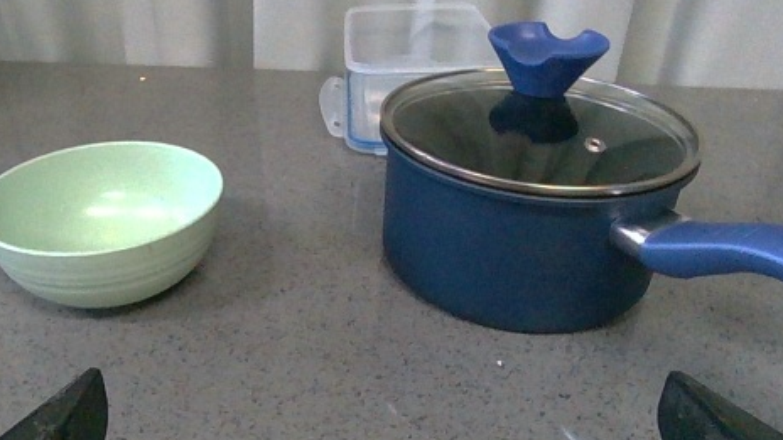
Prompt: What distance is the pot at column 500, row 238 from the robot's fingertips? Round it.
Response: 9 inches away.

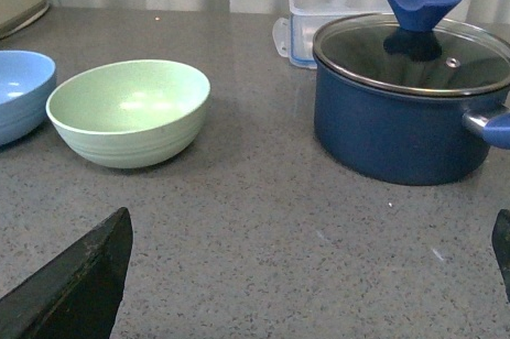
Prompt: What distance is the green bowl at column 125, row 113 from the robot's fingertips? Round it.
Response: 14 inches away.

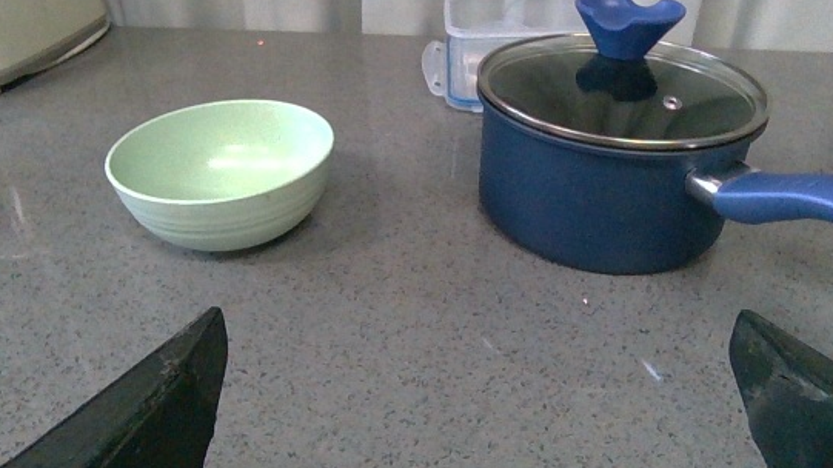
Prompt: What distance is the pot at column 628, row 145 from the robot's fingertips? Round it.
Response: 9 inches away.

